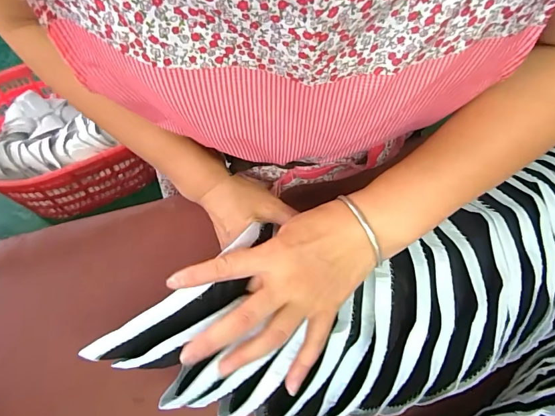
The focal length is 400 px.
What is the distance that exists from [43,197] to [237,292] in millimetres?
1006

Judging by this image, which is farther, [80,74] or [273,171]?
[273,171]

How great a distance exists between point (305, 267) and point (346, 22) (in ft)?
0.589

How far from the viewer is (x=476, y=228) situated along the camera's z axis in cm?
38.1

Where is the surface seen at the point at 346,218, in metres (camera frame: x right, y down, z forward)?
(0.054, 0.008, 0.307)

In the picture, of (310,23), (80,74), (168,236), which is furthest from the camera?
(168,236)

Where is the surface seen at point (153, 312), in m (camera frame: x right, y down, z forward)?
(-0.104, 0.089, 0.342)

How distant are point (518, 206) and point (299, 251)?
24.6 centimetres

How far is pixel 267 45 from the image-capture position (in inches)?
8.21

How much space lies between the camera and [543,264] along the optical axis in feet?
1.212

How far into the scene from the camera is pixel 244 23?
0.197 m

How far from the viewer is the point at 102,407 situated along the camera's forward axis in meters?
0.445

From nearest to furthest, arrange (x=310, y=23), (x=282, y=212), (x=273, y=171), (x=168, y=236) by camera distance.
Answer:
(x=310, y=23)
(x=282, y=212)
(x=273, y=171)
(x=168, y=236)

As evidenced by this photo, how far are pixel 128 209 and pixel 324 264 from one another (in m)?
0.350

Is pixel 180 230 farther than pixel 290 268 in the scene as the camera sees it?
Yes

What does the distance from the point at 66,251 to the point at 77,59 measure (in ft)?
1.142

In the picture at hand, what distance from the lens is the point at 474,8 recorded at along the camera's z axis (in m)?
0.197

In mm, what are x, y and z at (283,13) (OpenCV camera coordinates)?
(3, -91, 185)

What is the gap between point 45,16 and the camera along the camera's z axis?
0.221m

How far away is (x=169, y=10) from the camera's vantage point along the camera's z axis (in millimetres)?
201

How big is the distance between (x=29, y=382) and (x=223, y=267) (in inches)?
12.44

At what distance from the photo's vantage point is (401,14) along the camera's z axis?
0.197 meters

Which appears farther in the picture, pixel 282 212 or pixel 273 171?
pixel 273 171
